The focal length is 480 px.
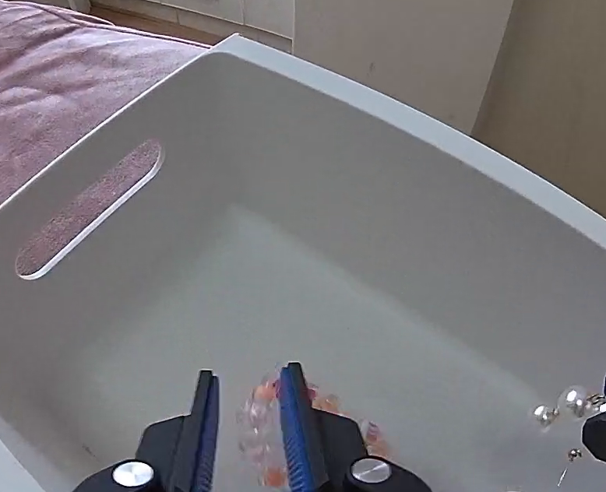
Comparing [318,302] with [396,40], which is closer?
[318,302]

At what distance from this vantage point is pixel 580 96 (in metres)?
0.742

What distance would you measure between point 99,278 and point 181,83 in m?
0.090

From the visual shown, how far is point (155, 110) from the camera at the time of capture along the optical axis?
179 mm

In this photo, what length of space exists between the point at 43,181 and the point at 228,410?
123mm

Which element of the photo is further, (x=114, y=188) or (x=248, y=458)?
(x=114, y=188)

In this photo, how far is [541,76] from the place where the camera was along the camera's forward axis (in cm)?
76.6

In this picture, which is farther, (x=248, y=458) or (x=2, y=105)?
(x=2, y=105)

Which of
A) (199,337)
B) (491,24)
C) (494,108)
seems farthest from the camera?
(494,108)

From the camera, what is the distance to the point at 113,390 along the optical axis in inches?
7.87

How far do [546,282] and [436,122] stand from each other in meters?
0.073

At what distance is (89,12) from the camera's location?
1.563m

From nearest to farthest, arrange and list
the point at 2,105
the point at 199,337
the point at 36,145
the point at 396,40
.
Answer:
the point at 199,337 → the point at 36,145 → the point at 2,105 → the point at 396,40

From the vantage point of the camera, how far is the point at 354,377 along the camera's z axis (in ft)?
0.696

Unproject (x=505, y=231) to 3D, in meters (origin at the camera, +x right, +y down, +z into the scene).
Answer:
(0.074, -0.006, 0.164)

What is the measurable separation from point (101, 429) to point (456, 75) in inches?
29.63

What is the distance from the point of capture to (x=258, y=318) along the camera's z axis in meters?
0.227

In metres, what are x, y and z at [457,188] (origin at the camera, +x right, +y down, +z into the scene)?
(0.056, -0.021, 0.165)

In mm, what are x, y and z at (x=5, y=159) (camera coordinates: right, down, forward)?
(-202, -62, 279)

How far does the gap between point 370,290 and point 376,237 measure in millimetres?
35

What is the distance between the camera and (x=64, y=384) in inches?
7.55

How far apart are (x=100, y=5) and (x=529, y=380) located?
1906 millimetres

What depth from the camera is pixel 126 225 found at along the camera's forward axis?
19.5cm
